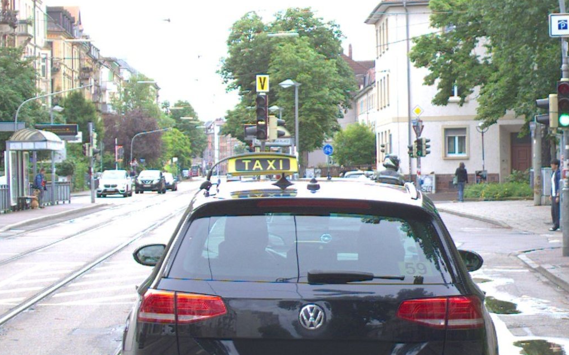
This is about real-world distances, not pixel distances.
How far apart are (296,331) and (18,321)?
11.5 m

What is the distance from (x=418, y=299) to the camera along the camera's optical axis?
8104 mm

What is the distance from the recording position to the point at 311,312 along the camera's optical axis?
8.13 m

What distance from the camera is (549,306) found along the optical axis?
72.2ft

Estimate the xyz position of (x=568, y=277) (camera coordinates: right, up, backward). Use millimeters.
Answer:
(4113, -1455, -27592)

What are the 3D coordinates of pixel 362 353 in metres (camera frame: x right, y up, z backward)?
(0.33, -0.74, -8.03)

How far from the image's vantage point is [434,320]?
26.7ft

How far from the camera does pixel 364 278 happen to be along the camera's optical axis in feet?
26.5

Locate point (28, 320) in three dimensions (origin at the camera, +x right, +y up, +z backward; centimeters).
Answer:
(-258, -144, -1936)

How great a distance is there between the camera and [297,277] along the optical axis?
8.12 metres

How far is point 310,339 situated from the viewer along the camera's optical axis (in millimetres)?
8061

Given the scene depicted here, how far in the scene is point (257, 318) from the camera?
319 inches

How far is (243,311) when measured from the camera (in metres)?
8.17

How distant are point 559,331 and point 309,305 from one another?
440 inches
